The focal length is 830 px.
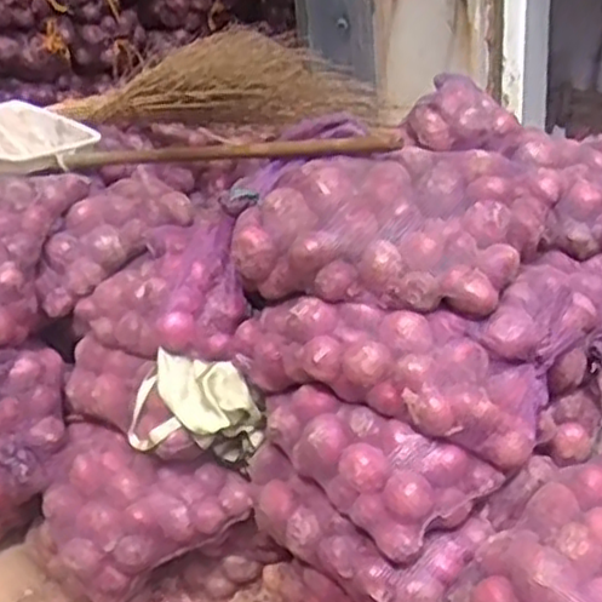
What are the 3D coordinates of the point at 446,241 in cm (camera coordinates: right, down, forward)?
(25.5, -10.4, 145.1)

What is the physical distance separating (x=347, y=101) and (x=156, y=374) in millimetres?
809

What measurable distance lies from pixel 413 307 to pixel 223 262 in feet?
1.746

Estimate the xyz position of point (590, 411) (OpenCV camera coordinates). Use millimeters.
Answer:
(601, 228, 1693)

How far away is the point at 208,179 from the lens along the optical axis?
2.461 m

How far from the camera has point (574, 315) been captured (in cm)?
153.4

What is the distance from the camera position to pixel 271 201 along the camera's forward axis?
1.572m

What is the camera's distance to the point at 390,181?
156.5 centimetres

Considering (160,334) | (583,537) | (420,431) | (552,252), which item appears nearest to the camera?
(583,537)

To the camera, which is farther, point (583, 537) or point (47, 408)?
point (47, 408)

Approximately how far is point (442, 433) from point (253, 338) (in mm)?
425

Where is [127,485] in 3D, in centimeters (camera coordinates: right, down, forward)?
(-38.2, 40.7, 184.1)

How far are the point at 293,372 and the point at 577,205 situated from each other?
0.677m

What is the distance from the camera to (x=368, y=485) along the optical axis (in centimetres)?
145.2

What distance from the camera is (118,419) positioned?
1860 millimetres

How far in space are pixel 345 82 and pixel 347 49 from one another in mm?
734

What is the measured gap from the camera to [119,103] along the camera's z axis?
229.6cm

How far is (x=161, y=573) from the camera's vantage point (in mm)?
2007

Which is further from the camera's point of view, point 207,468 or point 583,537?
point 207,468

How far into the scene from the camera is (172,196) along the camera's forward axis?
2.184 metres

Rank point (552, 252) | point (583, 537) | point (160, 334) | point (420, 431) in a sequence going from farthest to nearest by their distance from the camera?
point (160, 334)
point (552, 252)
point (420, 431)
point (583, 537)

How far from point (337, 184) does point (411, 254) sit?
7.43 inches
